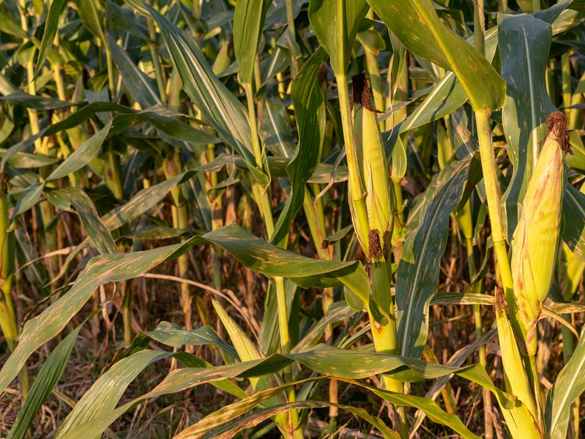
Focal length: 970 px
width of the green husk at column 540, row 231? (in centimetres) Leave out the unit.
4.5
Before I go further, how long is the green husk at column 540, row 231? (in centimetres) Leave out the unit.
26.1
What is the direct line distance between the green husk at column 540, row 231 and the green corn leaf at column 524, row 100? (in centimetres) Leave out the unit.
19.6
